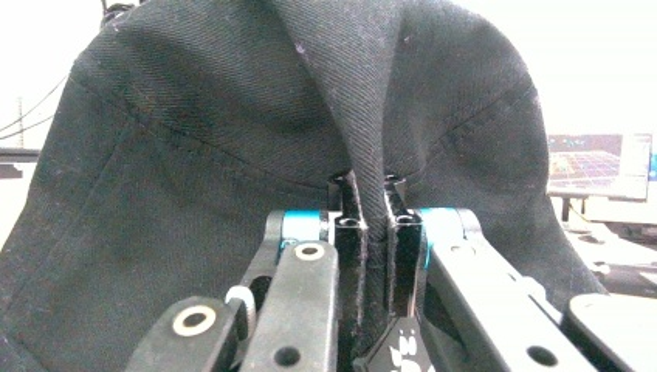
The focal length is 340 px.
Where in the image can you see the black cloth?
[372,217]

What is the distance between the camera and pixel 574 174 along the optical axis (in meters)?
1.540

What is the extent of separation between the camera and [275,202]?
17.5 cm

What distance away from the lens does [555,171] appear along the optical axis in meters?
1.566

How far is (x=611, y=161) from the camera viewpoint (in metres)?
1.486

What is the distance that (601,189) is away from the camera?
1.503 metres

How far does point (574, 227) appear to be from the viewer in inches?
61.69

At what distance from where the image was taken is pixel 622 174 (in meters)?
1.474
